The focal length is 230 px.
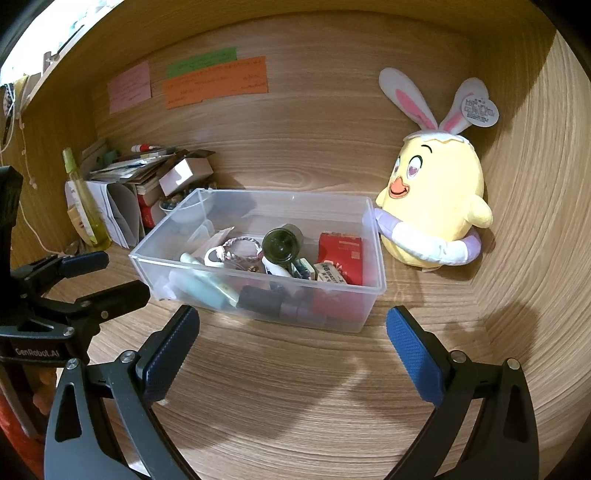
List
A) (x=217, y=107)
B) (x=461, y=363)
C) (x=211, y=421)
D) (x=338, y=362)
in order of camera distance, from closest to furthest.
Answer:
1. (x=461, y=363)
2. (x=211, y=421)
3. (x=338, y=362)
4. (x=217, y=107)

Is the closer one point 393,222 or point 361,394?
point 361,394

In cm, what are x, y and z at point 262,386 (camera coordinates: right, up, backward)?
(-2.6, -12.6, -17.6)

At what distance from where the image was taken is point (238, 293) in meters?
0.206

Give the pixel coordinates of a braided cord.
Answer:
(240, 245)

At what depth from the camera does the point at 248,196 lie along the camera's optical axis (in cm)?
31.6

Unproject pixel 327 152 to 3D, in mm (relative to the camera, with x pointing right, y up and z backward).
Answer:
(57, 149, -341)

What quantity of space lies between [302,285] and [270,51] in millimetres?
335

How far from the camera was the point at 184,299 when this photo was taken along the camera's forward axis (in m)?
0.246

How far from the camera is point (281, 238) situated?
247mm

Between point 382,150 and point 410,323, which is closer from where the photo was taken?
point 410,323

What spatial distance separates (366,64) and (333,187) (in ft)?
0.709

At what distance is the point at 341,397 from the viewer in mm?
163

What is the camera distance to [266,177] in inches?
15.30

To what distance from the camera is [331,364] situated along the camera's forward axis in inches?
7.49

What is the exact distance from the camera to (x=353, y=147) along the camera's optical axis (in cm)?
32.7

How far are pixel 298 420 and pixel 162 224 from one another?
262mm

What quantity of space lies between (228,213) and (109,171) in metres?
0.259

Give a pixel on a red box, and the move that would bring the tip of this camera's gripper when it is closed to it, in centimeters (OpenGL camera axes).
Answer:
(341, 252), offset (6.0, 2.8, -14.7)
